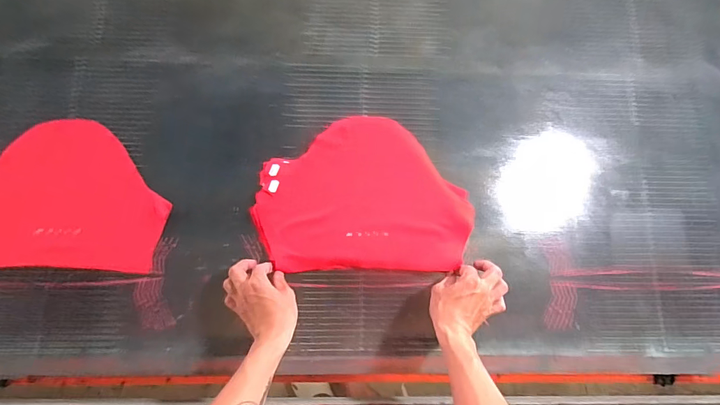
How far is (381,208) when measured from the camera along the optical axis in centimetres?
65.9

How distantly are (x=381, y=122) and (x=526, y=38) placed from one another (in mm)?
317

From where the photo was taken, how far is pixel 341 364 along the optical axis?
0.637m

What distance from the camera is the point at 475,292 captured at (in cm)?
57.8

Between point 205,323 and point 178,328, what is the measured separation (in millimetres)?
42

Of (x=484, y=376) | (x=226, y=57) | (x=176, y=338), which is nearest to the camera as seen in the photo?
(x=484, y=376)

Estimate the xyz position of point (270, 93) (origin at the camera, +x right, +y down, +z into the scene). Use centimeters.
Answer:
(-15.7, -19.1, 69.8)

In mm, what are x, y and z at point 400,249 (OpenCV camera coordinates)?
(66, 77, 654)

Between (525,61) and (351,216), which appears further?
(525,61)

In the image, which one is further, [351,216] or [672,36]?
[672,36]

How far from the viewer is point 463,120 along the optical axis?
71.8 cm

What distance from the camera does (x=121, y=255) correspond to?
0.641 m

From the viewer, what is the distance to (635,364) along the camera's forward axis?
25.72 inches

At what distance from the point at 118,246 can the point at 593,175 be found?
32.10 inches

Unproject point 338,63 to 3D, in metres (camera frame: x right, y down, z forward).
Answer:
(-0.039, -0.250, 0.717)

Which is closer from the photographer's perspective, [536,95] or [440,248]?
[440,248]

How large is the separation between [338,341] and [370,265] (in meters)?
0.130

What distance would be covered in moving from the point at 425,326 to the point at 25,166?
692 millimetres

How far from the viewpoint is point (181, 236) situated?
0.655 m

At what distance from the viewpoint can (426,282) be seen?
64.7 cm

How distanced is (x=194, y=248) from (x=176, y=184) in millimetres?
111

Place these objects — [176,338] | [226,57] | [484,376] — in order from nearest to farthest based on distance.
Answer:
[484,376]
[176,338]
[226,57]

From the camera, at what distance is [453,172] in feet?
2.299
